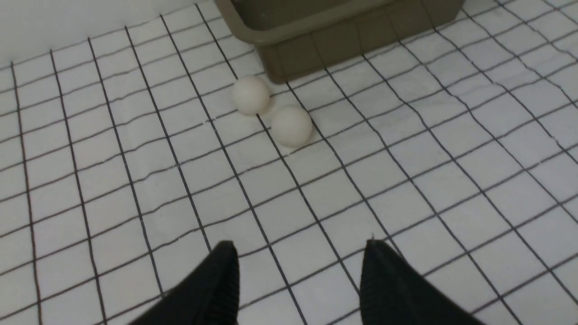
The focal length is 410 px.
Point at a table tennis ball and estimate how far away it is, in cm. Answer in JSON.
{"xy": [251, 94], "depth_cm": 41.7}
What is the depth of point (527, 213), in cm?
35.7
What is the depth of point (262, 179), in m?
0.392
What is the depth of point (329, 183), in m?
0.385
